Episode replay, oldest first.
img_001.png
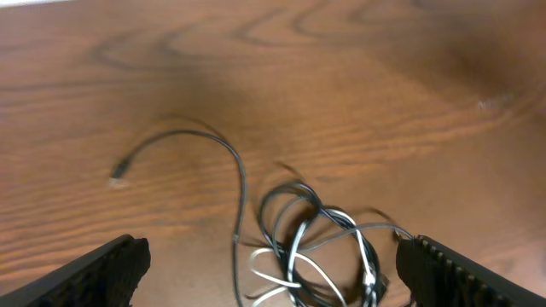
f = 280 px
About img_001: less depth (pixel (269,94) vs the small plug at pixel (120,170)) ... the small plug at pixel (120,170)
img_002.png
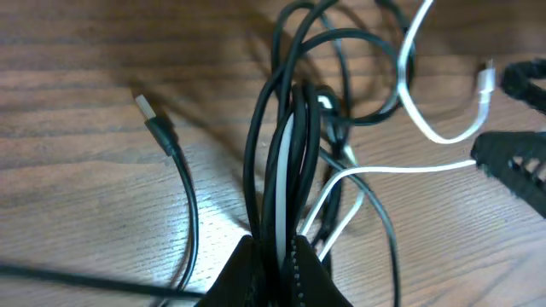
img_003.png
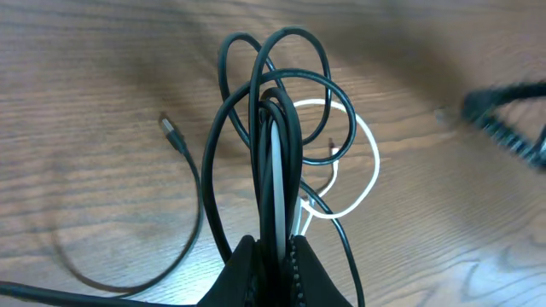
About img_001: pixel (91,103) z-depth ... 34.8 centimetres
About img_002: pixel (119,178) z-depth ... 15.6 centimetres
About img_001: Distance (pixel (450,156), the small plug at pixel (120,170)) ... 45.9 centimetres
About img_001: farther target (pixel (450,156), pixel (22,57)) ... pixel (450,156)
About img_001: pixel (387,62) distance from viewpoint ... 44.5 centimetres
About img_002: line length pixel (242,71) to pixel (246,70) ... 0.2 centimetres
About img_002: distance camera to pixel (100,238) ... 16.0 centimetres
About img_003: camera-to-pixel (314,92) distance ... 33.3 centimetres
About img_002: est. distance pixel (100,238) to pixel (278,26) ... 16.3 centimetres
